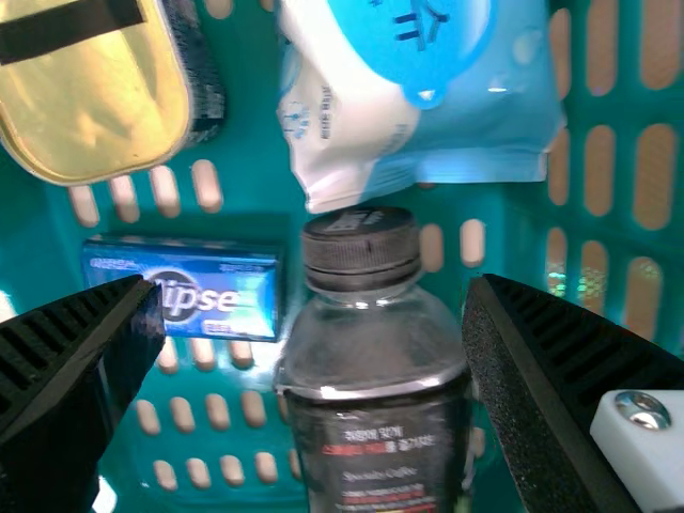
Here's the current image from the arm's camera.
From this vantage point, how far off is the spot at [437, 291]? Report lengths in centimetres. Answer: Roughly 18.8 centimetres from the viewpoint.
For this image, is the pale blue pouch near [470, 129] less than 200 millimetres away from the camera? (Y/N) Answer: Y
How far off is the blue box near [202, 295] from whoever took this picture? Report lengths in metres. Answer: Depth: 0.162 metres.
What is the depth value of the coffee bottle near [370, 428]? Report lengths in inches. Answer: Roughly 4.8 inches from the viewpoint.
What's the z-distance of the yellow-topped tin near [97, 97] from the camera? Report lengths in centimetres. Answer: The camera is 11.5 centimetres from the yellow-topped tin near [97, 97].
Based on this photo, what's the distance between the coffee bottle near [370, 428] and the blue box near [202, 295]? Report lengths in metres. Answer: Looks like 0.082 metres.
